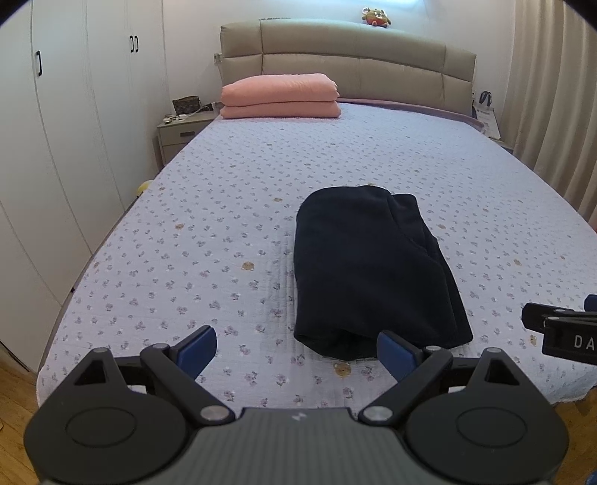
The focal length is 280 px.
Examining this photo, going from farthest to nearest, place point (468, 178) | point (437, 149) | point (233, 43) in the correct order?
point (233, 43) > point (437, 149) > point (468, 178)

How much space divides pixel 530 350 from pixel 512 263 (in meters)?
0.226

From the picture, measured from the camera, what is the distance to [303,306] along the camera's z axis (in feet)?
1.159

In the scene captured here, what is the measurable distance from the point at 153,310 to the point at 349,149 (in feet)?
2.684

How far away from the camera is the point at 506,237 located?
556mm

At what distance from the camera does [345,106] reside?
151.2cm

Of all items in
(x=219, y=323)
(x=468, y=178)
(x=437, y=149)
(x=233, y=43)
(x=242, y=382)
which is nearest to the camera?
(x=242, y=382)

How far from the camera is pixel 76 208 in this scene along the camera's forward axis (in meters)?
0.980

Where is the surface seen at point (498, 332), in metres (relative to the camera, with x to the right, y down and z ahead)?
(0.324, 0.110, 0.362)

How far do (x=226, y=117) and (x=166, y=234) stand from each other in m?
0.983

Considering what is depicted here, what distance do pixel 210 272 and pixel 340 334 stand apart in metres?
0.241

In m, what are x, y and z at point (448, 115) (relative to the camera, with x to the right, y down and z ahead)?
(1.088, -1.095, 1.621)

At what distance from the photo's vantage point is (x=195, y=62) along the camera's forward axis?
157.4 centimetres

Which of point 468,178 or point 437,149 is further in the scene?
point 437,149

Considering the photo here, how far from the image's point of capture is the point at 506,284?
43.9 cm

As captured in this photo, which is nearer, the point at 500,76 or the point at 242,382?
the point at 242,382

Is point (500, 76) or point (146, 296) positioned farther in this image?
point (500, 76)

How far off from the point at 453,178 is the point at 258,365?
819 mm

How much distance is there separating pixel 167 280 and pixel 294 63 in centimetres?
174.1

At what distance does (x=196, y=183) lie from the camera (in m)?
0.700

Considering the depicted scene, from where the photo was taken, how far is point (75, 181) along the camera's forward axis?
37.20 inches

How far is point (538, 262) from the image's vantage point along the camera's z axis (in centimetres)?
48.5

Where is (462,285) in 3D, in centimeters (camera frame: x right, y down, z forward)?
(29.1, 3.7, 44.1)
